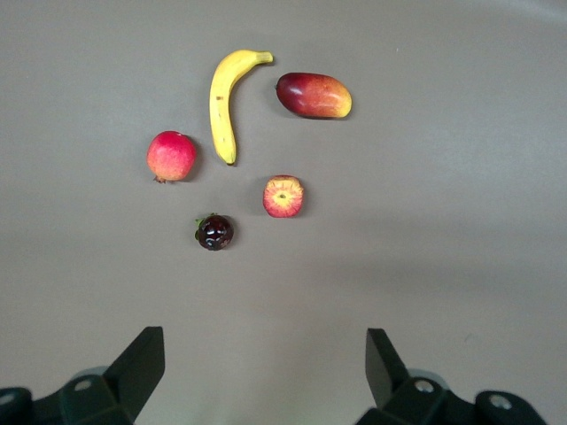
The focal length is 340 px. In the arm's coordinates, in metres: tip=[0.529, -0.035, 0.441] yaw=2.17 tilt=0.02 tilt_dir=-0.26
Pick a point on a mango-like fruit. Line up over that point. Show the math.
Mango-like fruit: pixel (310, 95)
Where the gripper would land: (285, 225)
Gap right in the picture ≈ 0.043 m
Gap up in the picture ≈ 0.208 m
Picture right, in the arm's axes = (cos(yaw), sin(yaw)) = (cos(2.17), sin(2.17)) = (-0.564, 0.826)
Picture up, in the arm's axes = (-sin(yaw), cos(yaw)) = (-0.826, -0.564)
Move = gap right × picture right + gap up × picture up = 0.043 × (-0.564, 0.826) + 0.208 × (-0.826, -0.564) = (-0.196, -0.082) m
New position = tip + move = (0.529, -0.035) + (-0.196, -0.082) = (0.333, -0.117) m
Distance to move = √((-0.196)² + (-0.082)²) = 0.212 m
Already lined up (within 0.02 m)? 0.212 ≥ 0.02, so no
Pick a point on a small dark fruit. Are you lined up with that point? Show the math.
Small dark fruit: pixel (215, 232)
Where the gripper would land: (285, 225)
Gap right in the picture ≈ -0.114 m
Gap up in the picture ≈ -0.004 m
Picture right, in the arm's axes = (cos(yaw), sin(yaw)) = (cos(2.17), sin(2.17)) = (-0.564, 0.826)
Picture up, in the arm's axes = (-sin(yaw), cos(yaw)) = (-0.826, -0.564)
Move = gap right × picture right + gap up × picture up = -0.114 × (-0.564, 0.826) + (-0.004) × (-0.826, -0.564) = (0.068, -0.092) m
New position = tip + move = (0.529, -0.035) + (0.068, -0.092) = (0.597, -0.127) m
Distance to move = √(0.068² + (-0.092)²) = 0.114 m
Lined up (within 0.02 m)? 0.114 ≥ 0.02, so no
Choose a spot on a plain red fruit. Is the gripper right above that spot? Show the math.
Plain red fruit: pixel (172, 152)
Where the gripper would land: (285, 225)
Gap right in the picture ≈ -0.173 m
Gap up in the picture ≈ 0.125 m
Picture right, in the arm's axes = (cos(yaw), sin(yaw)) = (cos(2.17), sin(2.17)) = (-0.564, 0.826)
Picture up, in the arm's axes = (-sin(yaw), cos(yaw)) = (-0.826, -0.564)
Move = gap right × picture right + gap up × picture up = -0.173 × (-0.564, 0.826) + 0.125 × (-0.826, -0.564) = (-0.006, -0.213) m
New position = tip + move = (0.529, -0.035) + (-0.006, -0.213) = (0.523, -0.248) m
Distance to move = √((-0.006)² + (-0.213)²) = 0.213 m
Lined up (within 0.02 m)? 0.213 ≥ 0.02, so no
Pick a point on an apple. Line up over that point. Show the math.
Apple: pixel (284, 189)
Where the gripper would land: (285, 225)
Gap right in the picture ≈ 0.001 m
Gap up in the picture ≈ 0.064 m
Picture right, in the arm's axes = (cos(yaw), sin(yaw)) = (cos(2.17), sin(2.17)) = (-0.564, 0.826)
Picture up, in the arm's axes = (-sin(yaw), cos(yaw)) = (-0.826, -0.564)
Move = gap right × picture right + gap up × picture up = 0.001 × (-0.564, 0.826) + 0.064 × (-0.826, -0.564) = (-0.053, -0.035) m
New position = tip + move = (0.529, -0.035) + (-0.053, -0.035) = (0.476, -0.070) m
Distance to move = √((-0.053)² + (-0.035)²) = 0.064 m
Already lined up (within 0.02 m)? 0.064 ≥ 0.02, so no
